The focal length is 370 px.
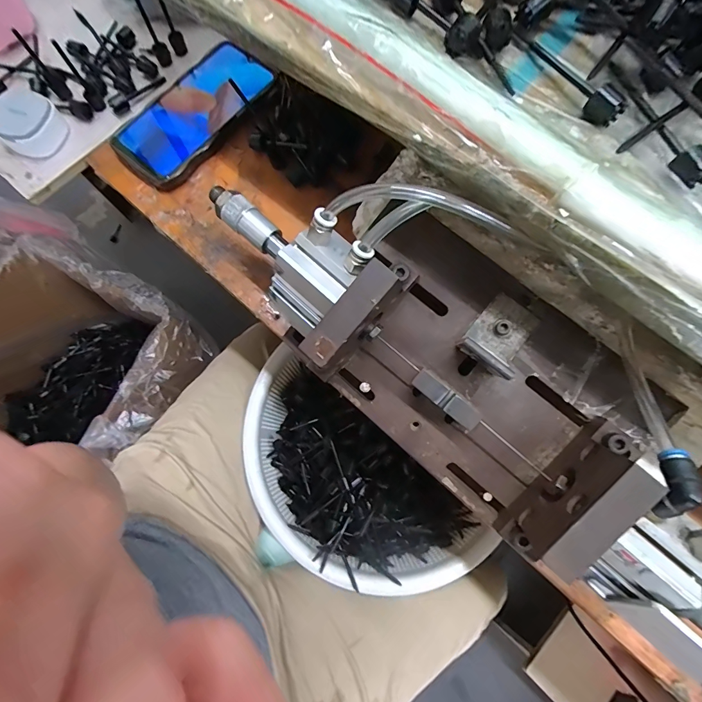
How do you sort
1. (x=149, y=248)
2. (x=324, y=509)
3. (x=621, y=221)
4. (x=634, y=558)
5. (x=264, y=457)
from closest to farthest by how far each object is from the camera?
(x=621, y=221)
(x=634, y=558)
(x=324, y=509)
(x=264, y=457)
(x=149, y=248)

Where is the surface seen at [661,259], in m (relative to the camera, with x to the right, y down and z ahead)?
(0.144, -0.042, 0.173)

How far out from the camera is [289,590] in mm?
410

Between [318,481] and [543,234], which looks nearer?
[543,234]

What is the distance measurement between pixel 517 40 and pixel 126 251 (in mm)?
1289

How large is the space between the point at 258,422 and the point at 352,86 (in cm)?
38.0

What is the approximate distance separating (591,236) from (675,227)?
0.033 m

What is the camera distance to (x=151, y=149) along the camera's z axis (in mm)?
344

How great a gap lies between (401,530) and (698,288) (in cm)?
38.1

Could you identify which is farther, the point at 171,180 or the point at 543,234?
the point at 171,180

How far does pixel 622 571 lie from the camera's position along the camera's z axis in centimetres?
20.3

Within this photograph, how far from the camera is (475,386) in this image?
0.887 ft

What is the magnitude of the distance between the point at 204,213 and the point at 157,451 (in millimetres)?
269

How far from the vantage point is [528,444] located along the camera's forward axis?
26.3 centimetres

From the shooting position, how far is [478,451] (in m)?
0.270

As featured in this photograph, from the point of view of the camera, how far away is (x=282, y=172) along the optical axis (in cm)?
35.4

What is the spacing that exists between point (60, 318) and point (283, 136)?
0.560 m

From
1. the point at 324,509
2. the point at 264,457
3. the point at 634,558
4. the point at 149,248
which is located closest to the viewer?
the point at 634,558

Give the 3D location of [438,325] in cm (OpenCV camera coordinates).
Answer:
(6.5, -1.8, 27.6)

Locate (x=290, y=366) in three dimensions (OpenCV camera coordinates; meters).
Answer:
(-0.084, 0.022, 0.515)

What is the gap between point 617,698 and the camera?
27.67 inches

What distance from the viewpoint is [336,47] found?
0.207m

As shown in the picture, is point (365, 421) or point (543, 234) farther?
point (365, 421)
